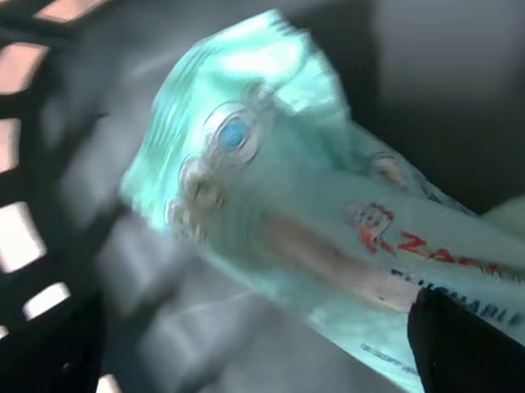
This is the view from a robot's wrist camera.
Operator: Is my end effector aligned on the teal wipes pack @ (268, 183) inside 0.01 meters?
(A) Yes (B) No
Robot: (B) No
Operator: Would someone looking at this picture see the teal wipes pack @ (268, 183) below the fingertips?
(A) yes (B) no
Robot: (B) no
